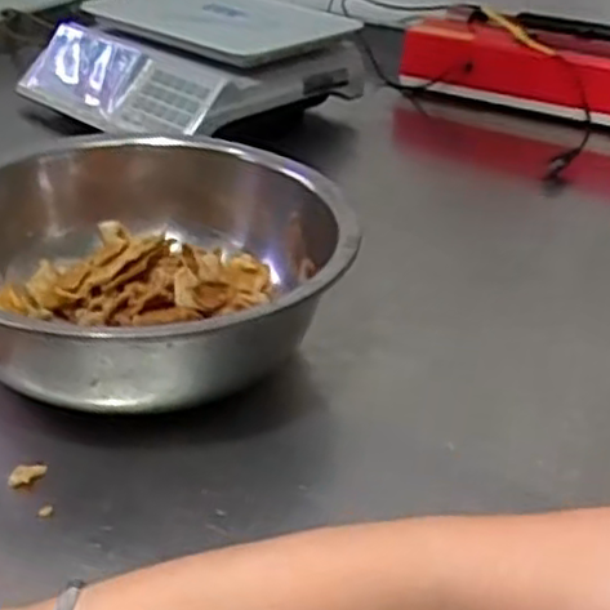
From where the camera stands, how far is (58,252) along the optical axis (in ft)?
2.588

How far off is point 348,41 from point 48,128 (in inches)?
15.36

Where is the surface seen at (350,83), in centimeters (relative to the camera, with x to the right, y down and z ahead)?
(5.5, -27.2, 108.7)

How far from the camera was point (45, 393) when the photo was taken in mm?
608

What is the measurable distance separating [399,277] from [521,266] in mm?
125

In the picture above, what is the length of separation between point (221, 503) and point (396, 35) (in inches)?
33.57

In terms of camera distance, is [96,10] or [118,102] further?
[96,10]

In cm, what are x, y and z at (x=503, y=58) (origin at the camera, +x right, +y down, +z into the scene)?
(24.0, -29.9, 108.9)

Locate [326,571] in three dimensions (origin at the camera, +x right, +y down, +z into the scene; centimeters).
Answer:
(0.8, 10.5, 34.8)

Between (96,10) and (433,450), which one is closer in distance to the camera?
(433,450)

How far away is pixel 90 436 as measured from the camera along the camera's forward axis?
61.9 centimetres

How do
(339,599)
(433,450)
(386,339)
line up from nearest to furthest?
1. (339,599)
2. (433,450)
3. (386,339)

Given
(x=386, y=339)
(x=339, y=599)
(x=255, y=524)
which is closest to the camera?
(x=339, y=599)

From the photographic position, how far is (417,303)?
2.566 ft

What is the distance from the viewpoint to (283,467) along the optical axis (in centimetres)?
60.6

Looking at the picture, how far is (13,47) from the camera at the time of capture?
1.299 meters

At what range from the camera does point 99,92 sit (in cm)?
100.7

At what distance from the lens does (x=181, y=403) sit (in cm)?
60.4

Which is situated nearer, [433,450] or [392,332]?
[433,450]

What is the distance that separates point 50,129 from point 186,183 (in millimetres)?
348

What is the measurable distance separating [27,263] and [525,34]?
26.24 inches

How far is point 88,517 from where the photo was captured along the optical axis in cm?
55.6

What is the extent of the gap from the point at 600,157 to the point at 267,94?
40.4cm
